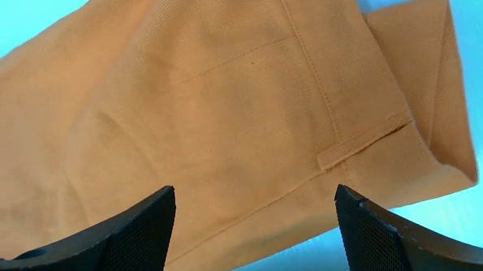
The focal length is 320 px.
Q: In this picture, the orange fabric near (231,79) is left of the gripper or right?
A: Should be left.
Q: In the approach direction, what's the distance between the fingertips and the orange fabric? A rough figure will do.
A: Roughly 0.10 m.
